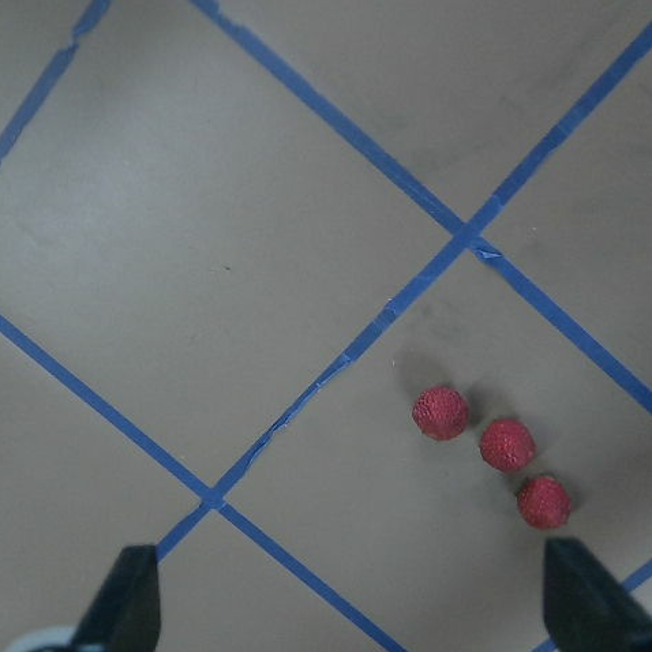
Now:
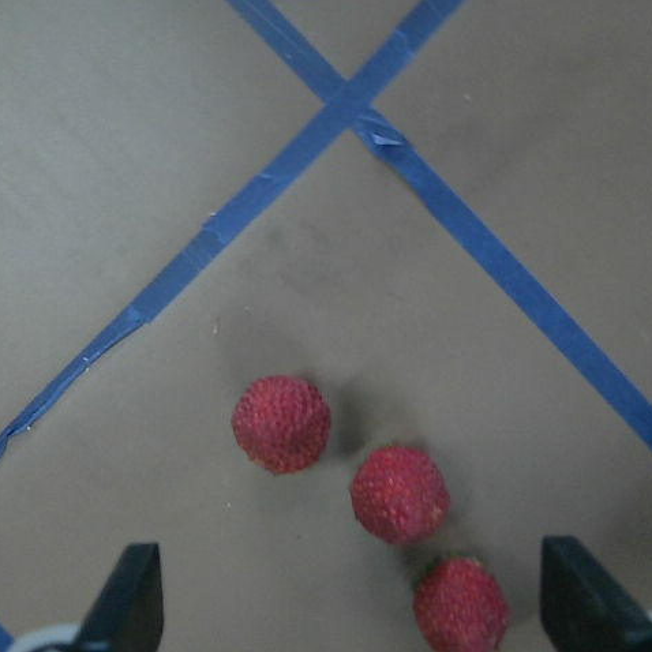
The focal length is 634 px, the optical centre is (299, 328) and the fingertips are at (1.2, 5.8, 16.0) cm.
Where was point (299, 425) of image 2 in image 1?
[456, 415]
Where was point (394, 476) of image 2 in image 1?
[508, 437]
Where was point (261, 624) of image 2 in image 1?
[424, 524]
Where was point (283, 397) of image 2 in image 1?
[444, 400]
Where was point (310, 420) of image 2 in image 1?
[460, 411]
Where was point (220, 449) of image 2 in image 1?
[400, 429]
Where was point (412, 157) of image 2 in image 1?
[504, 262]
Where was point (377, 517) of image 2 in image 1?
[499, 459]
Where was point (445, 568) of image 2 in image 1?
[534, 482]
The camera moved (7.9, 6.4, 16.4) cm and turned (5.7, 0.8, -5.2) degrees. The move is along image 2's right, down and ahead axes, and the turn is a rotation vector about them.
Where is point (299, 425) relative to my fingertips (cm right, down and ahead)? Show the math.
Match in image 1: (456, 415)
Lens distortion: small
Corrected for the turn = (456, 415) rotated by (-5.7, -0.8, 5.2) degrees = (438, 494)
Parallax in x = 438 − 299 = 139 px
Pixels from centre = 438 − 299 = 139 px
Depth = (focal length × move right − pixels from centre × move ahead) / parallax = (634 × 7.9 − 139 × 16.4) / 139 = (5008.6 − 2279.6) / 139 = 2729 / 139 = 19.6 cm
Right of the camera = (x − centre x) × depth / focal length = (299 − 299) × 19.6 / 634 = 0.0 cm
Down from the camera = (y − centre y) × depth / focal length = (425 − 328) × 19.6 / 634 = 3.0 cm
From the fingertips = (right, down, depth) − fingertips = (0.0, 3.0, 19.6) − (1.2, 5.8, 16.0) = (-1.2, -2.8, 3.6) cm
Would the fingertips close on that exact spot? no
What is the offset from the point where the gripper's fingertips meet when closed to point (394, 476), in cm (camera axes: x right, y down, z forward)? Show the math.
Match in image 1: (508, 437)
Lens distortion: small
Corrected for the turn = (508, 437) rotated by (-5.7, -0.8, 5.2) degrees = (489, 521)
Parallax in x = 489 − 394 = 95 px
Pixels from centre = 489 − 299 = 190 px
Depth = (focal length × move right − pixels from centre × move ahead) / parallax = (634 × 7.9 − 190 × 16.4) / 95 = (5008.6 − 3116) / 95 = 1892.6 / 95 = 19.9 cm
Right of the camera = (x − centre x) × depth / focal length = (394 − 299) × 19.9 / 634 = 3.0 cm
Down from the camera = (y − centre y) × depth / focal length = (476 − 328) × 19.9 / 634 = 4.6 cm
From the fingertips = (right, down, depth) − fingertips = (3.0, 4.6, 19.9) − (1.2, 5.8, 16.0) = (1.8, -1.2, 3.9) cm
Would the fingertips close on that exact spot? no
